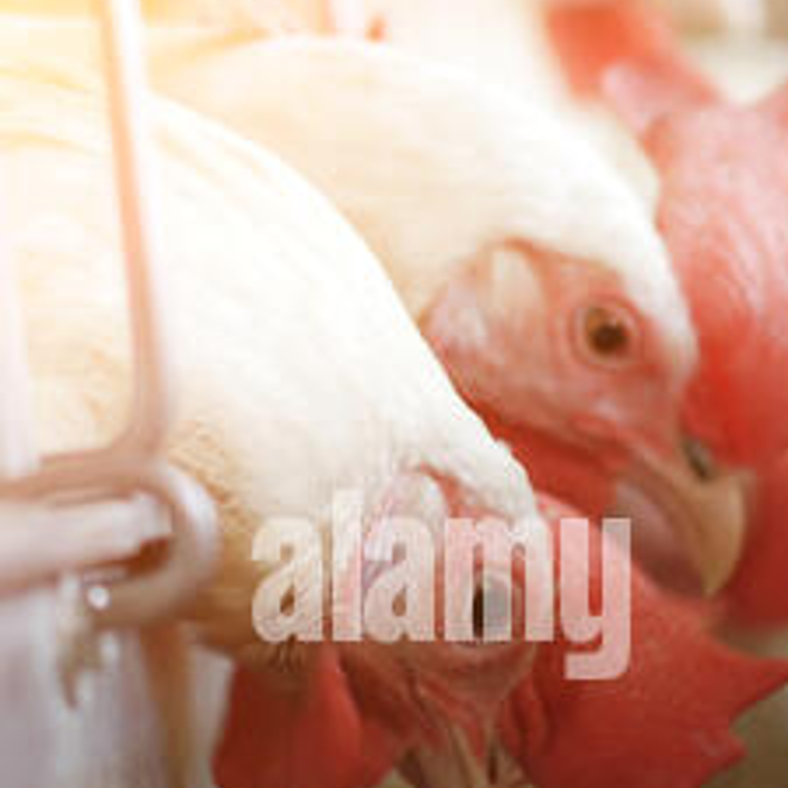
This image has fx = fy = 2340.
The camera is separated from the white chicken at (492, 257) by 53.4 cm.
